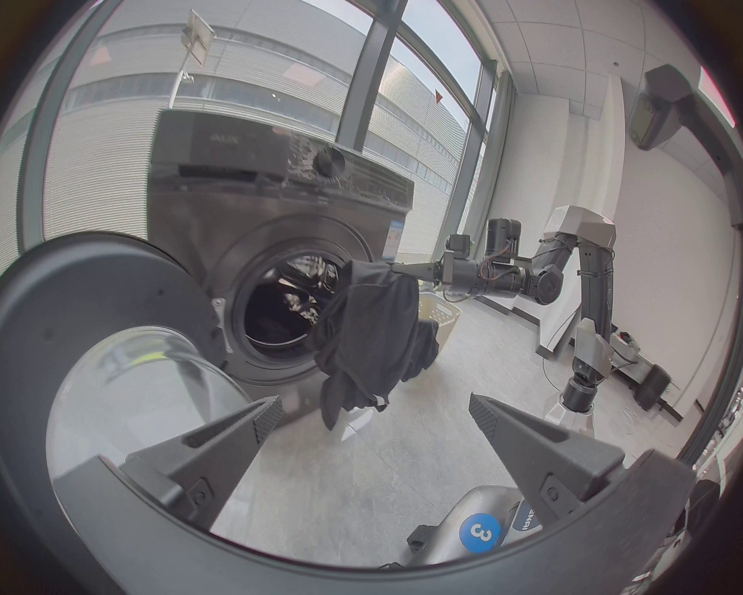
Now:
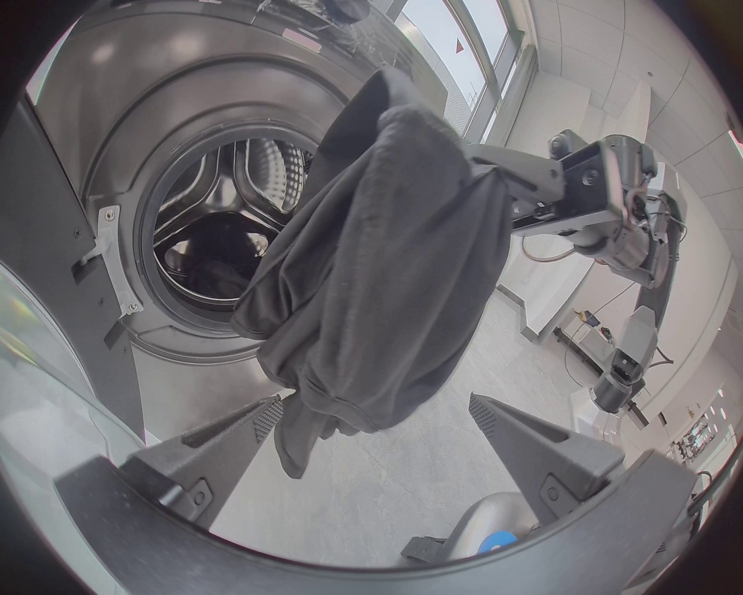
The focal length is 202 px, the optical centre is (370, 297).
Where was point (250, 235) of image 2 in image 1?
[286, 295]
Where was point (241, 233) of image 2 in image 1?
[280, 295]
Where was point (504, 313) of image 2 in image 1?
[518, 335]
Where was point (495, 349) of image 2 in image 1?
[505, 371]
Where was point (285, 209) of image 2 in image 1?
[310, 274]
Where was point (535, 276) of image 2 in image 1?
hidden
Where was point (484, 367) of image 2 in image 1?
[493, 388]
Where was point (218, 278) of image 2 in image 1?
[268, 330]
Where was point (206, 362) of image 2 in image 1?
[265, 385]
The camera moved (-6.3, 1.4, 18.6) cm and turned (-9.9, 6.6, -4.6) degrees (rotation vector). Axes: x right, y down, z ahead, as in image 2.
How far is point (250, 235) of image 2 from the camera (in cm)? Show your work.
Match in image 1: (286, 295)
Lens distortion: too large to triangulate
Estimated depth ~ 49.8 cm
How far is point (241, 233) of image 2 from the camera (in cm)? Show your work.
Match in image 1: (280, 295)
Lens distortion: too large to triangulate
Estimated depth ~ 47.2 cm
